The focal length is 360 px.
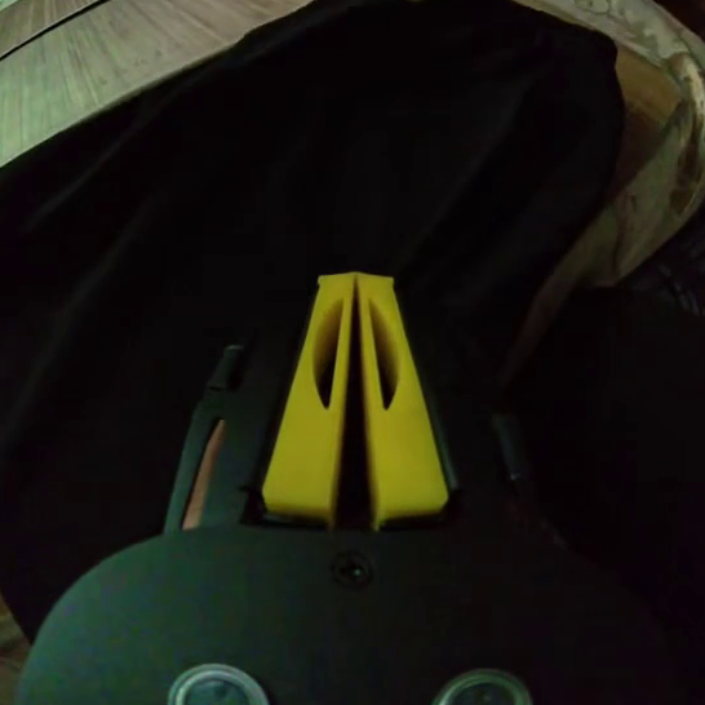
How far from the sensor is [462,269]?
17.1cm

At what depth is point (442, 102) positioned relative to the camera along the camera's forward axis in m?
0.211

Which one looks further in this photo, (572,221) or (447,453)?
(572,221)

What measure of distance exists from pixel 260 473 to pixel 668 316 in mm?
261

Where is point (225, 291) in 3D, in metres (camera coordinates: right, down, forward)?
(-0.063, -0.029, 0.172)

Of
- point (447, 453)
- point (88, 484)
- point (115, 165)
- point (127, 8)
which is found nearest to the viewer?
point (447, 453)

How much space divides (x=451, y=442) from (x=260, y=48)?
0.284 m

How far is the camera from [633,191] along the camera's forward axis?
0.239 m

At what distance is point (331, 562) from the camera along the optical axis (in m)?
0.053

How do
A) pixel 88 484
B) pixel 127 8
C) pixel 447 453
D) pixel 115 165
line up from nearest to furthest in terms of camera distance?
pixel 447 453 < pixel 88 484 < pixel 115 165 < pixel 127 8

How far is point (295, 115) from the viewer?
198mm

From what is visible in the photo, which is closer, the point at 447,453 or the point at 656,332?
the point at 447,453

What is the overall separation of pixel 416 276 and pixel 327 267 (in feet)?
0.143

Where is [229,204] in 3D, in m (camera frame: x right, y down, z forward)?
(-0.069, -0.080, 0.183)

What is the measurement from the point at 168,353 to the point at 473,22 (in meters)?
0.384

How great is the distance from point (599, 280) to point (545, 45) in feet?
0.742

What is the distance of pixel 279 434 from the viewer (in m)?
0.075

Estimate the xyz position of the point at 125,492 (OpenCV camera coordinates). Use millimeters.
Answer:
(-106, 71, 150)

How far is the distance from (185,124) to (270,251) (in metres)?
0.116

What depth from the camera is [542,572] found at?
0.051 m

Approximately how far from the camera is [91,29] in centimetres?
30.7

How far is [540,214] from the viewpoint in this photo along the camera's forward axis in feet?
0.597

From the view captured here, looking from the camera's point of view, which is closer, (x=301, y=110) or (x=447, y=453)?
(x=447, y=453)
